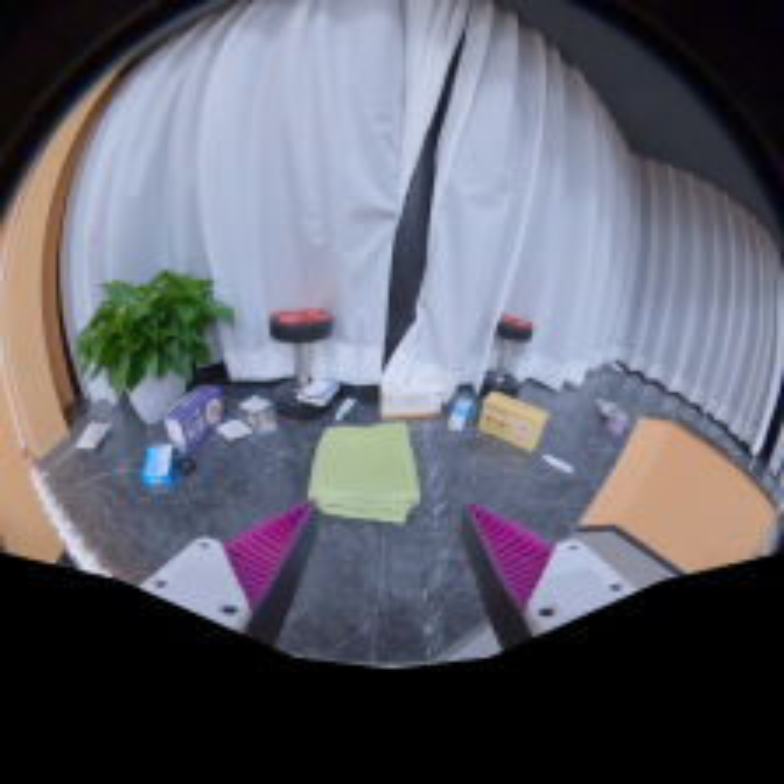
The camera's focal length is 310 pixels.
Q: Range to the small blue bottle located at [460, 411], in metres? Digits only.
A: 0.824
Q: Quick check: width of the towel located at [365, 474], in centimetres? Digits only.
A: 19.2
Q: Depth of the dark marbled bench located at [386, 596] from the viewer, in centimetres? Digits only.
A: 37.9
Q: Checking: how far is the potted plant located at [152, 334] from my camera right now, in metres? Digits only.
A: 0.488
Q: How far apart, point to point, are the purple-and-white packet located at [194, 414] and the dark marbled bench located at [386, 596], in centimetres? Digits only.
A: 56.2
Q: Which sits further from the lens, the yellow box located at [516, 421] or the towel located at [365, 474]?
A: yellow box
